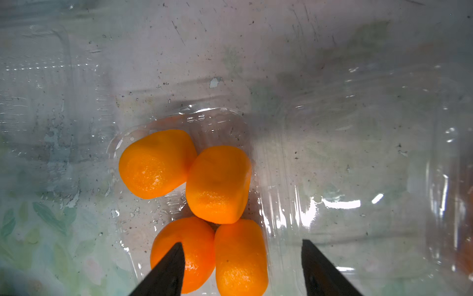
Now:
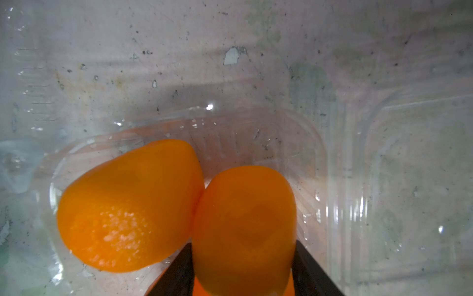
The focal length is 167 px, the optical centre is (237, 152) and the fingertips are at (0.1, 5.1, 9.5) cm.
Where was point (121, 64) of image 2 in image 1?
[151, 90]
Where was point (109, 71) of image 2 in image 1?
[144, 95]
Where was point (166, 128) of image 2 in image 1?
[173, 122]
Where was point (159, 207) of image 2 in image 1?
[167, 155]
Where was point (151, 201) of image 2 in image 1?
[163, 151]
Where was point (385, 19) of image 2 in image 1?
[307, 55]
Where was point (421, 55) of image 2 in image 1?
[333, 74]
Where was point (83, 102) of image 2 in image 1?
[129, 114]
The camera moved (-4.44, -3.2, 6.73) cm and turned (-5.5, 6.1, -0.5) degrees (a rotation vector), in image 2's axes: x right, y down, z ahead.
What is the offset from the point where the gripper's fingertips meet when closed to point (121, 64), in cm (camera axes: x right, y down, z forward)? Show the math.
In image 1: (151, 90)
Lens distortion: small
Corrected for the turn = (151, 90) rotated by (5.5, -6.1, 0.5) degrees = (123, 65)
Parallax in x = 123 - 121 = 2 px, too small to triangulate
Estimated depth ≈ 12.4 cm
Right of the camera ≈ -8.7 cm
Down from the camera ≈ -6.1 cm
Offset = (right, down, depth) - fingertips = (-8.7, -6.1, 12.4) - (0.1, 5.1, 9.5) = (-8.8, -11.2, 2.9) cm
Would the fingertips close on that exact spot? no
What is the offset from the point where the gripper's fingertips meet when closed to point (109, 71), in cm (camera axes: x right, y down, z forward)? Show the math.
In image 1: (144, 95)
Lens distortion: small
Corrected for the turn = (144, 95) rotated by (5.5, -6.1, 0.5) degrees = (115, 71)
Parallax in x = 115 - 109 = 6 px, too small to triangulate
Estimated depth ≈ 12.6 cm
Right of the camera ≈ -9.8 cm
Down from the camera ≈ -5.7 cm
Offset = (right, down, depth) - fingertips = (-9.8, -5.7, 12.6) - (0.1, 5.1, 9.5) = (-9.9, -10.8, 3.1) cm
Would the fingertips close on that exact spot? no
